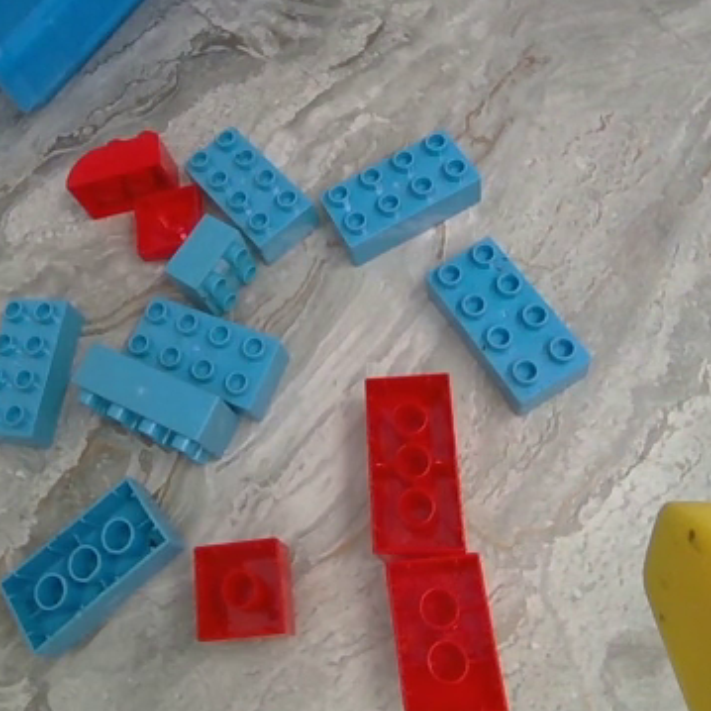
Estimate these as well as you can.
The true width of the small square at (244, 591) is 3.4 centimeters.
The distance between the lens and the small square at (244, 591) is 27.5 centimeters.
